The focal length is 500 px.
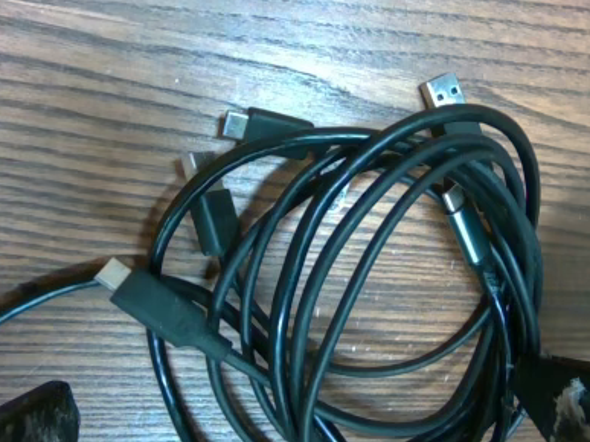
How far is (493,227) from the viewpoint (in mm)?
171

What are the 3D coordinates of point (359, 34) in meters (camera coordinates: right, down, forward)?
(0.021, -0.061, 0.163)

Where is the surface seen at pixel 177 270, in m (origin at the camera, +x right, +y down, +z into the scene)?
(-0.037, 0.016, 0.158)

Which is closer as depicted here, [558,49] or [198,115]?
[198,115]

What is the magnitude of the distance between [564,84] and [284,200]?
120mm

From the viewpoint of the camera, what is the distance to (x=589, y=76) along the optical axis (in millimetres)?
185

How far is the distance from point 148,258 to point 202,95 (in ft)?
0.170

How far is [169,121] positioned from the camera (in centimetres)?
15.3

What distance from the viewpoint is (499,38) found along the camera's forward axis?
0.175 metres

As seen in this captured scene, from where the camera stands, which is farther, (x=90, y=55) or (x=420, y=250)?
(x=420, y=250)

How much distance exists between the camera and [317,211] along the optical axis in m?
0.140

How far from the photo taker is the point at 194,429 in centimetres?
16.6

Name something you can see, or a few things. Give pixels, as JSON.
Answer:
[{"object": "coil", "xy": [352, 269]}]

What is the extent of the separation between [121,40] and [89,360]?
0.097m

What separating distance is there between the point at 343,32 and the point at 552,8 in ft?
0.269

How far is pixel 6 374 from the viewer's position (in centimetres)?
15.1

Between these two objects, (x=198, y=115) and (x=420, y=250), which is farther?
(x=420, y=250)

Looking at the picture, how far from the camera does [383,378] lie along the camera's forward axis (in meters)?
0.180
